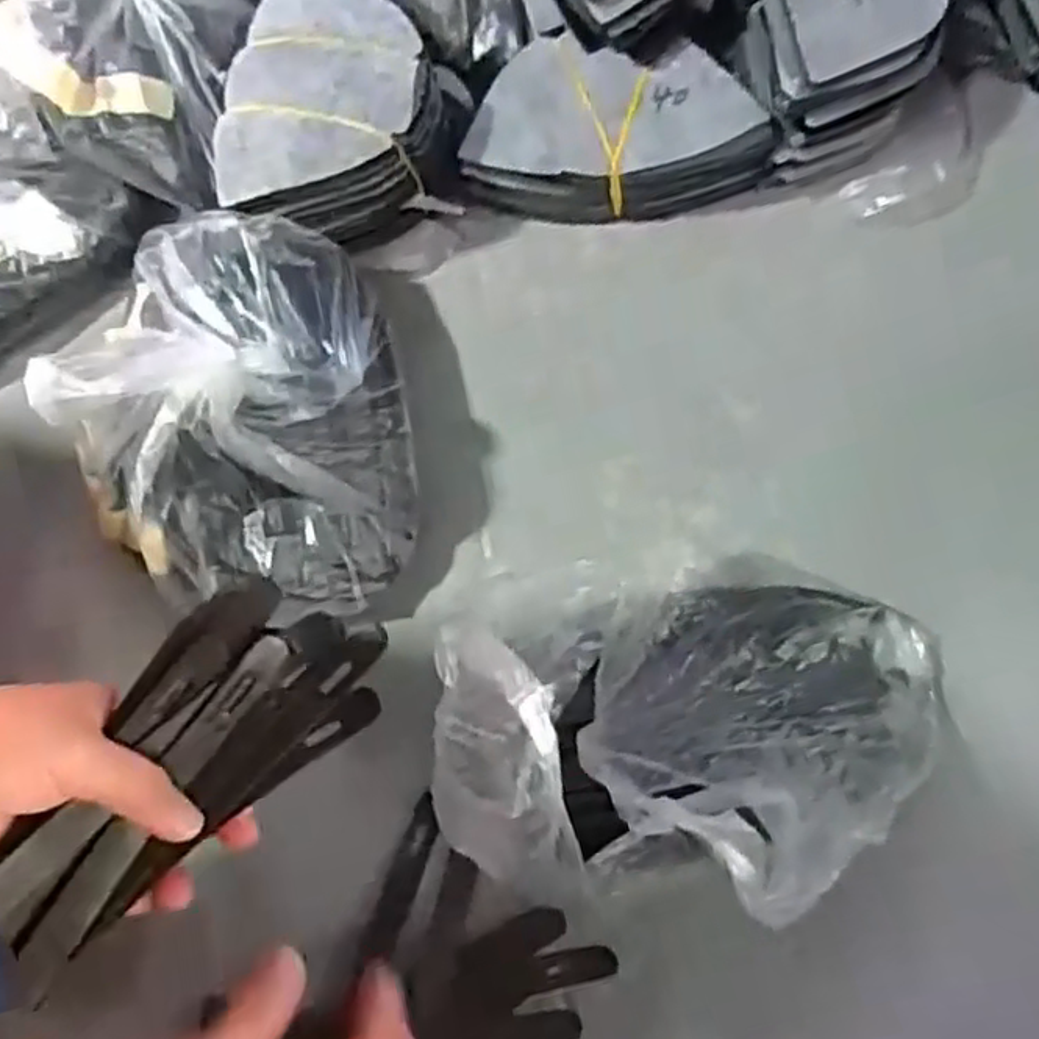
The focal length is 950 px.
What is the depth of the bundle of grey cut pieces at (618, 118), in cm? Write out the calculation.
Edges: (470, 124), (778, 144)
True size ≈ 18.2 cm
Size in pixels = √((778 − 470)² + (144 − 124)²) = 309 px
Distance from the camera = focal length × true size / size in pixels = 950 × 18.2 / 309 = 56.0 cm
